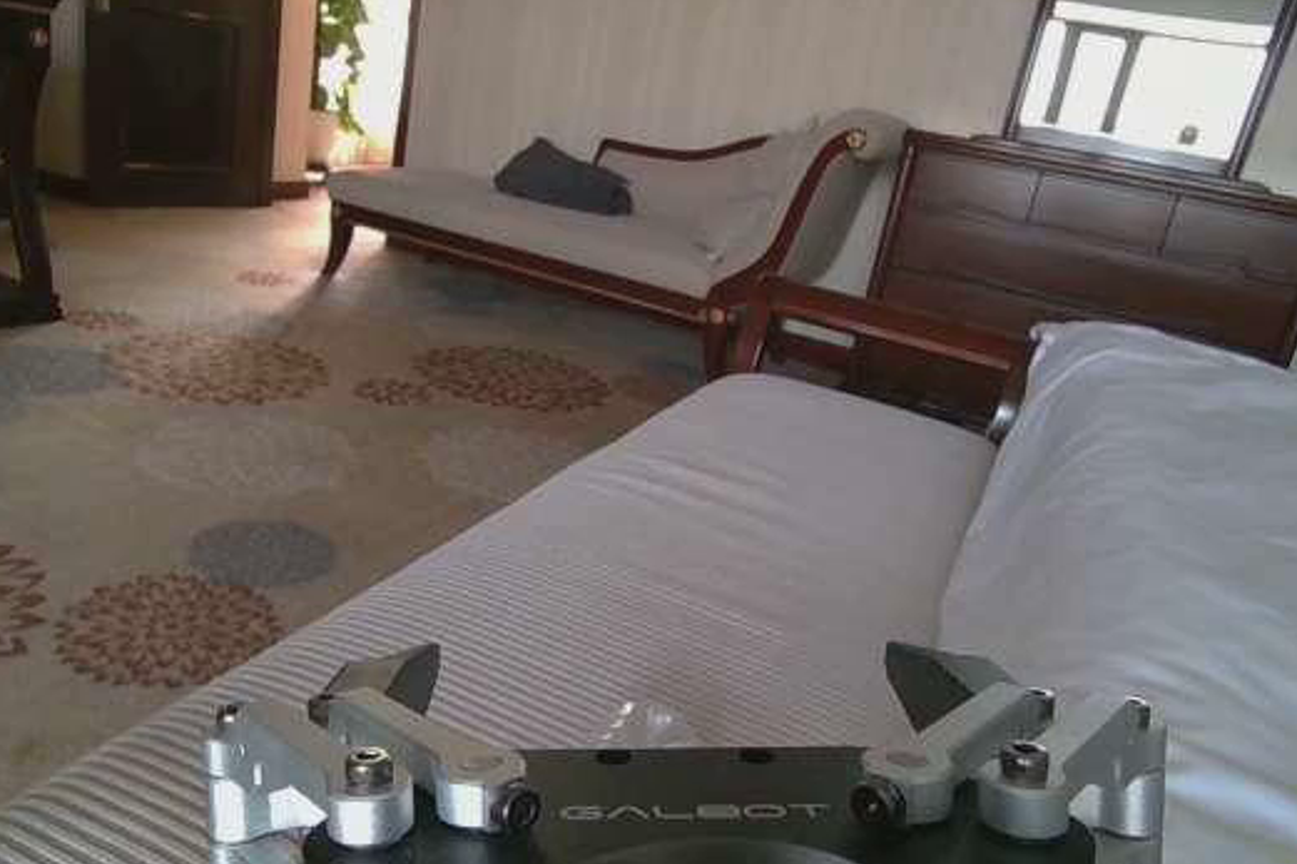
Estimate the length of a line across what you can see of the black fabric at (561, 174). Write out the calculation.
Physical size ≈ 44.1 cm
Edge pixels: (509, 162), (628, 190)
Size in the image = √((628 - 509)² + (190 - 162)²) = 122 px
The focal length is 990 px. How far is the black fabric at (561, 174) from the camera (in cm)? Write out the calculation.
Distance from the camera = focal length × physical size / size in the image = 990 × 44.1 / 122 = 357.9 cm
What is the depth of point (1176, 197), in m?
2.661
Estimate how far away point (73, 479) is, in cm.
177.4
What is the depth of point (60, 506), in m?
1.680
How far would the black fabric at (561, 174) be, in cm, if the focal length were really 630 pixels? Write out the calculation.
Distance from the camera = focal length × physical size / size in the image = 630 × 44.1 / 122 = 227.7 cm
